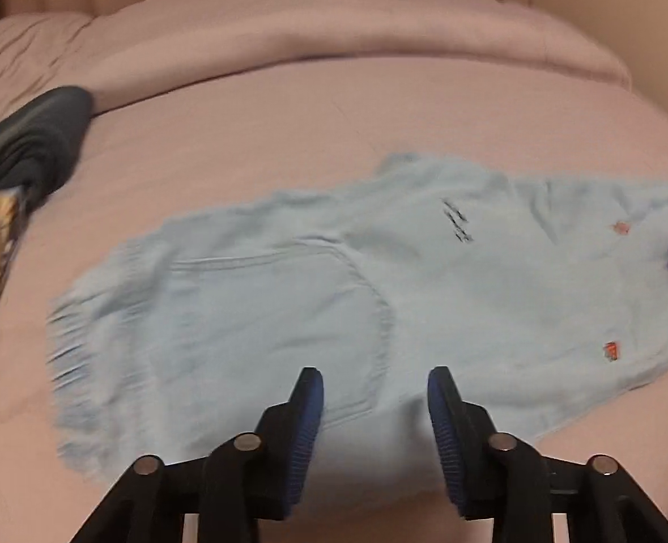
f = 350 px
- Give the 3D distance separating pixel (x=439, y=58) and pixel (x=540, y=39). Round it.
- about 27 cm
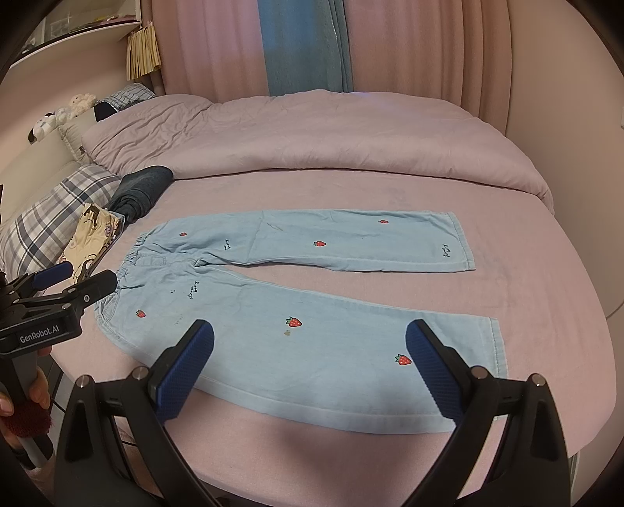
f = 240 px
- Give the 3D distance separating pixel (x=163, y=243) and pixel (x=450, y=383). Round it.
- about 51 cm
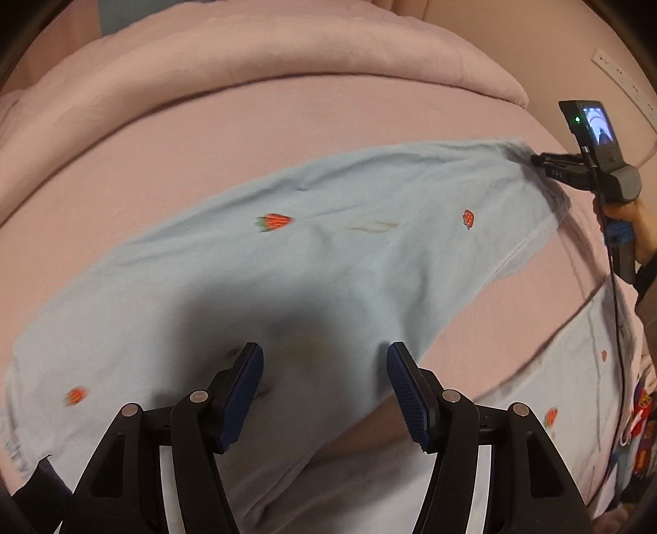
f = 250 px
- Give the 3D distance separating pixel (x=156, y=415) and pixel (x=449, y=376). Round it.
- about 17 cm
